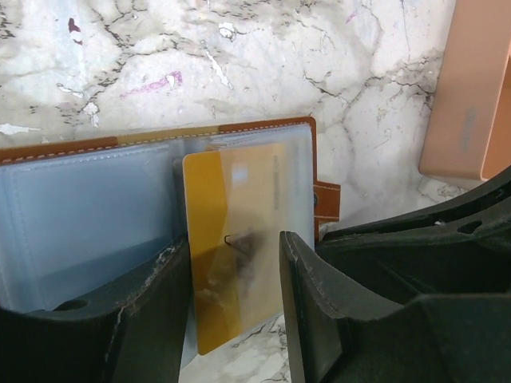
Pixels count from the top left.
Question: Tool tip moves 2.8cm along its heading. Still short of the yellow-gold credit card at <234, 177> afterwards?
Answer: no

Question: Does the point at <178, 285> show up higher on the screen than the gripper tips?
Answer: no

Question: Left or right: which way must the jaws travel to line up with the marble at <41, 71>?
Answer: left

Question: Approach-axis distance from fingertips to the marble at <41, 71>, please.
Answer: about 2.4cm

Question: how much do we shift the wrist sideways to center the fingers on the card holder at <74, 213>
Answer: 5.2cm to the left

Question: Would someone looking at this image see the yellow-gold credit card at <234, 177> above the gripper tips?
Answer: yes

